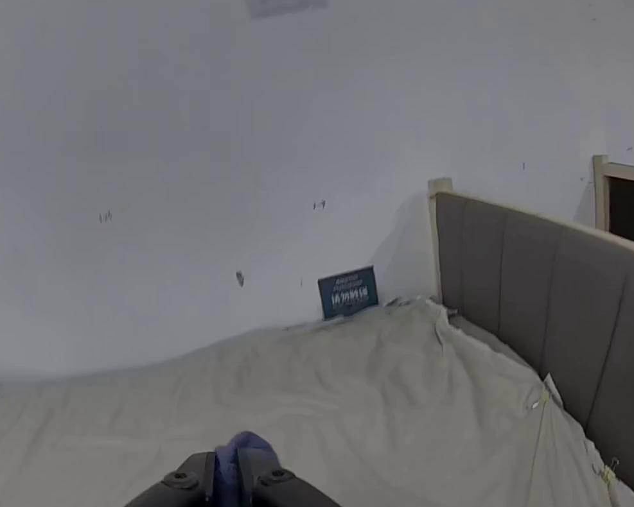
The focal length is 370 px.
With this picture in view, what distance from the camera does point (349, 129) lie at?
39.75 inches

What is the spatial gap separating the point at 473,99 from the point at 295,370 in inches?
38.13

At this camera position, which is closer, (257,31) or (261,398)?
(261,398)

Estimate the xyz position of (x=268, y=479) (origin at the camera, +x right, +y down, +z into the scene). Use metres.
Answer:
(-0.010, 0.056, 0.079)

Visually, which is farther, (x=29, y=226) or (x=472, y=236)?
(x=29, y=226)

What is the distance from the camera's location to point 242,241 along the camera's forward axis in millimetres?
1024

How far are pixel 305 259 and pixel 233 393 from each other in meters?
0.453

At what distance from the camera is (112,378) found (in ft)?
3.028

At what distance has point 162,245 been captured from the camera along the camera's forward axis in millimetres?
980

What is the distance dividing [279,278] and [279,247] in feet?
0.309

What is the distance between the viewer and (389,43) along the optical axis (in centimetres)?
97.2

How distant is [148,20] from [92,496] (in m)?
1.177

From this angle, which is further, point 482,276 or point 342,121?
point 342,121

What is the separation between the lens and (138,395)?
81.3 centimetres

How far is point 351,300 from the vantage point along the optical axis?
112.6cm

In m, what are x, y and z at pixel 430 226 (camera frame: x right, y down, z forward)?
(0.356, -0.087, 1.121)

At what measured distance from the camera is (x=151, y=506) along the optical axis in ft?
0.203

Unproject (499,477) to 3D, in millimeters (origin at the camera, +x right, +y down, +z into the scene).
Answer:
(287, 307, 434)

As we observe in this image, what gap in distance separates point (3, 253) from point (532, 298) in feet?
4.671

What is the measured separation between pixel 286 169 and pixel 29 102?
2.627 feet

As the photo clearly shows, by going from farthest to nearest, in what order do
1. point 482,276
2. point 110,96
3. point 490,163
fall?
point 490,163
point 110,96
point 482,276

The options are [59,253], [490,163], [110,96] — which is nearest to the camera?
[110,96]

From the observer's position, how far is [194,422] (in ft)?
2.234
